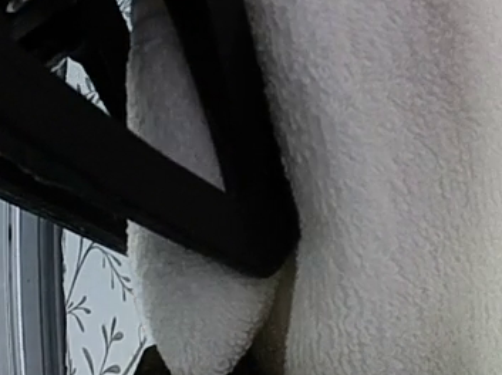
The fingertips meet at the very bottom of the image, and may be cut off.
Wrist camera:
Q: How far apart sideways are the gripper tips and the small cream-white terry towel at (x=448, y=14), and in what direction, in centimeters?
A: 4.2 centimeters right.
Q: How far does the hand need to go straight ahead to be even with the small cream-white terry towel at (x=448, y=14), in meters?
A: About 0.011 meters.
